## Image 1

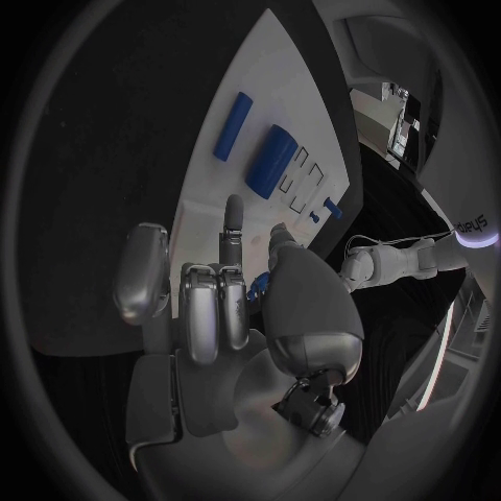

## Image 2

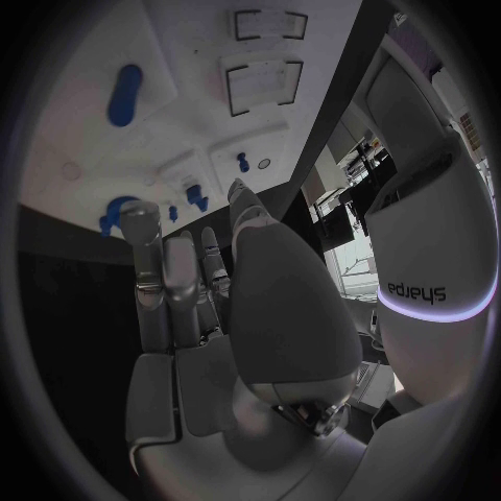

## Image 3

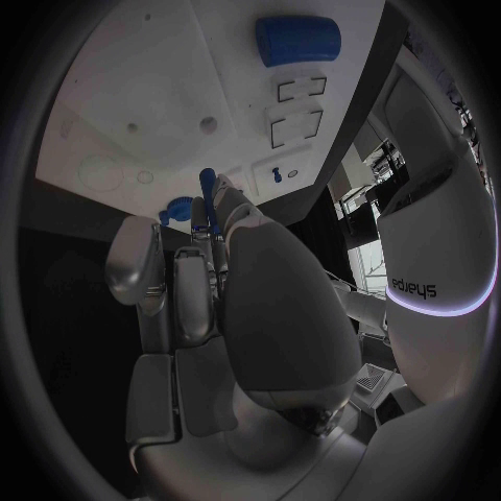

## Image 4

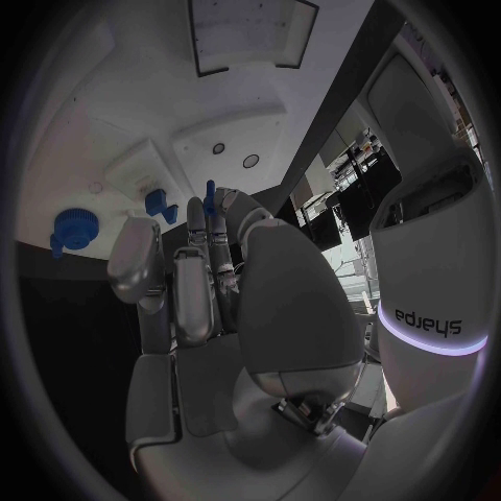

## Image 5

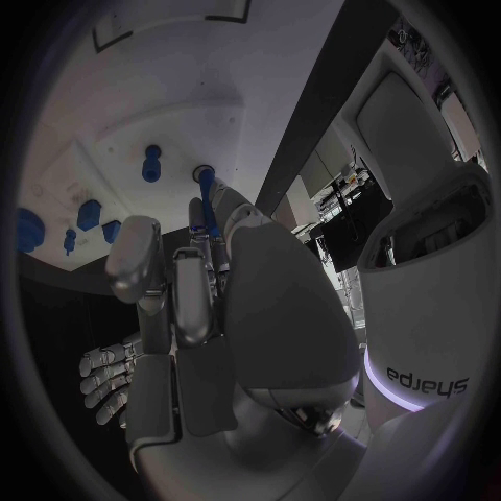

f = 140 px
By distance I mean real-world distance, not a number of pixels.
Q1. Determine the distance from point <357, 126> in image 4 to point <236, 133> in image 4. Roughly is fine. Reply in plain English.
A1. Best guess: 39 inches.

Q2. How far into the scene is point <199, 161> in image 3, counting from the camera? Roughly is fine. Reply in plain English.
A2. 7 inches from the camera.

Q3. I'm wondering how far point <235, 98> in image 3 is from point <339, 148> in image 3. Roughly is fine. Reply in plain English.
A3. They're about 9 inches apart.

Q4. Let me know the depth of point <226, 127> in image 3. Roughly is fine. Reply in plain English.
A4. The camera is 5 inches from point <226, 127> in image 3.

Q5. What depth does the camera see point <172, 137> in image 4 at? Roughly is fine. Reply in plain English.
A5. Roughly 4 inches from the viewpoint.

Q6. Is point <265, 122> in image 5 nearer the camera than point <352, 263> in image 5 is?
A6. Yes

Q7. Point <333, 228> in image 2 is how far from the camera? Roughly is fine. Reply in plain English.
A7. 58 inches, roughly.

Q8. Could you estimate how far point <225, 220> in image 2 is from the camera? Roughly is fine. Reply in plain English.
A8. It's about 15 inches away.

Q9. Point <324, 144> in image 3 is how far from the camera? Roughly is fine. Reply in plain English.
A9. Approximately 8 inches.

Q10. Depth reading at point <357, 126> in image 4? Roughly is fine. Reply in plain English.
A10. Around 23 inches.

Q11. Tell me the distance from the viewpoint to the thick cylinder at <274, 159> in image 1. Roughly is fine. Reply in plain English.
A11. It's 5 inches away.

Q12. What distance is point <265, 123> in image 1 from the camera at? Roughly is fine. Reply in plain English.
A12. Roughly 5 inches from the viewpoint.

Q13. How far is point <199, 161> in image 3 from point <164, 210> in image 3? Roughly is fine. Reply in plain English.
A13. That's roughly 5 inches.

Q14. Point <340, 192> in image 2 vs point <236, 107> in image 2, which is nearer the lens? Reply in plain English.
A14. It's point <236, 107> in image 2.

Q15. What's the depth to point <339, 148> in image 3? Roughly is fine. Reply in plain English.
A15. That's 9 inches.

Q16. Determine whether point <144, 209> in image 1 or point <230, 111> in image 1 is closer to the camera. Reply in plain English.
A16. Closer: point <230, 111> in image 1

